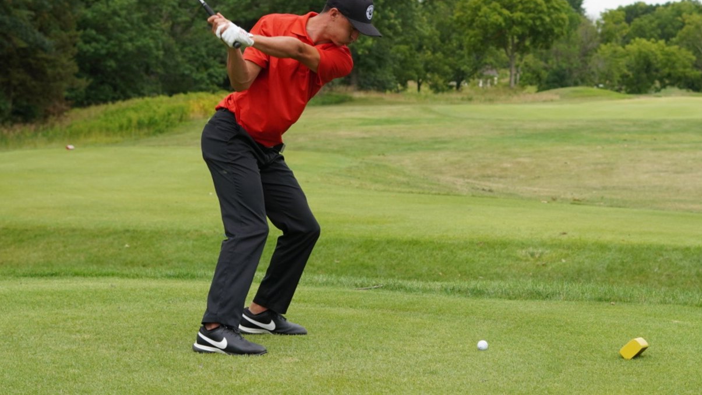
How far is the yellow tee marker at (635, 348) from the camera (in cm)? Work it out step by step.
Edge pixels: (622, 357), (645, 339)
True size parallel to the image plane ≈ 17.7 cm
Size in the image = √((645 − 622)² + (357 − 339)²) = 29 px
Focal length ≈ 900 px
Distance from the camera = focal length × true size / size in the image = 900 × 17.7 / 29 = 549.3 cm
